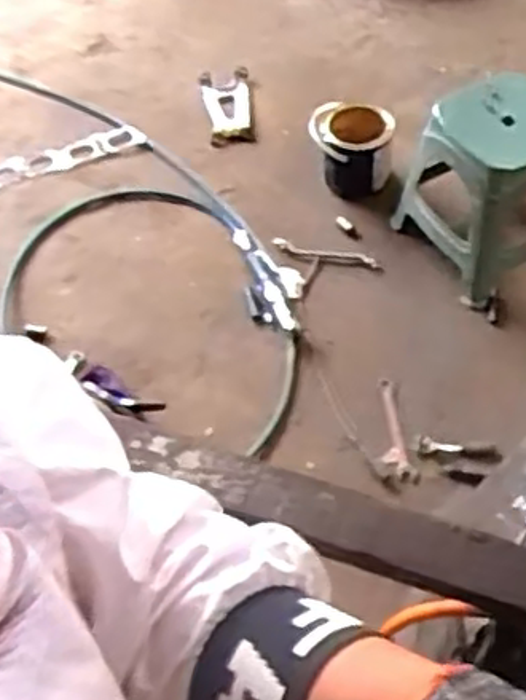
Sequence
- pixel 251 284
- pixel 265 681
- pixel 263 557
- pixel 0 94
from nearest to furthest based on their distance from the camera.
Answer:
pixel 265 681
pixel 263 557
pixel 251 284
pixel 0 94

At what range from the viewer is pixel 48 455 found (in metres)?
0.375

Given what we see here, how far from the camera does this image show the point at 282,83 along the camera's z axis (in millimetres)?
2500

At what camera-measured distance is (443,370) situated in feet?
5.970

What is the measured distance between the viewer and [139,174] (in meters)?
2.165

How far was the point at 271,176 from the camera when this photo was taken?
2143mm

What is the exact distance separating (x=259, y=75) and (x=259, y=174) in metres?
0.481

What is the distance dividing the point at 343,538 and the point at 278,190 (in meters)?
1.709

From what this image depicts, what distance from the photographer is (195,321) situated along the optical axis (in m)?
1.977

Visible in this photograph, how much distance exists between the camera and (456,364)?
1845mm

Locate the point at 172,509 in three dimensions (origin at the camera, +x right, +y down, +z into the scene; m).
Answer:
(-0.040, 0.072, 0.442)

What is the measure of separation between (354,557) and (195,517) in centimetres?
8.2

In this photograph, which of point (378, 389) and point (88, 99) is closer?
point (378, 389)

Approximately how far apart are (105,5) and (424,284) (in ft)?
4.002

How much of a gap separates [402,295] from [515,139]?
0.383m

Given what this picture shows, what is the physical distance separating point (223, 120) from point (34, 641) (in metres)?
2.028

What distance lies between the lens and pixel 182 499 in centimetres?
45.1

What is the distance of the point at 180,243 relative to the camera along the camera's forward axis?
2.066 meters

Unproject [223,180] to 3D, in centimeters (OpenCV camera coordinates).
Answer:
(-8.6, -37.6, 215.3)

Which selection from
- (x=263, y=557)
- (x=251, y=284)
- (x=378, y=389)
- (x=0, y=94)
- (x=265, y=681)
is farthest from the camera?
(x=0, y=94)

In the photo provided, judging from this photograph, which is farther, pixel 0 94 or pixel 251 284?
pixel 0 94

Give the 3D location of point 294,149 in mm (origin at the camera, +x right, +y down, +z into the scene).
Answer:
(71, -454, 2175)
